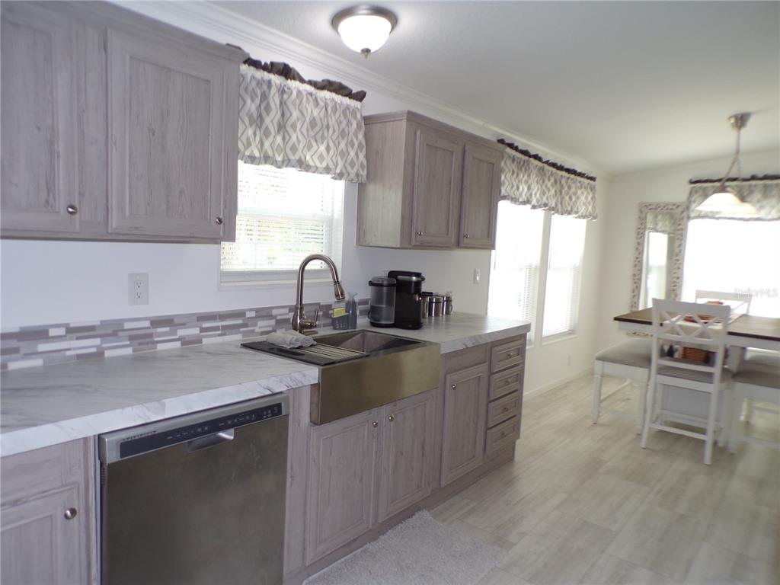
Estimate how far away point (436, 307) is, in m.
3.48
